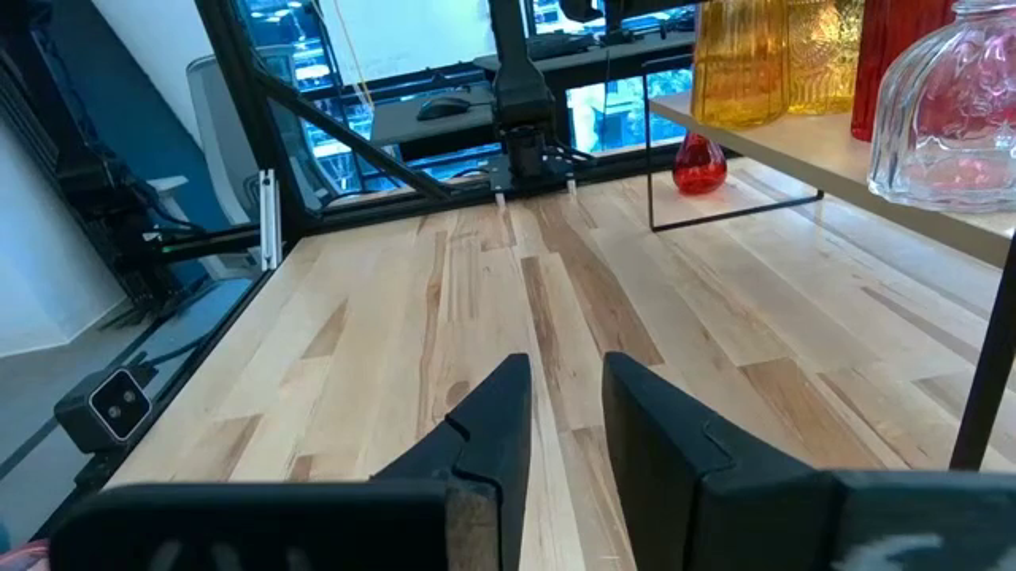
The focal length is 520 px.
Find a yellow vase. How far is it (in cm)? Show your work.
Location: (738, 88)
Endpoints: (694, 65), (788, 65)
Apparent size = 788 - 694 = 94 px
Actual size ≈ 6.1 cm
Distance = focal length · actual size / apparent size = 520 · 6.1 / 94 = 33.7 cm
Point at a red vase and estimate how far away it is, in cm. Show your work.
Location: (700, 160)
Endpoints: (673, 164), (726, 164)
Apparent size = 726 - 673 = 53 px
Actual size ≈ 6.6 cm
Distance = focal length · actual size / apparent size = 520 · 6.6 / 53 = 64.8 cm
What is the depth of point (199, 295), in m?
2.968
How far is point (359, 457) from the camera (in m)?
0.344
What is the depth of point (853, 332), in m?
0.375
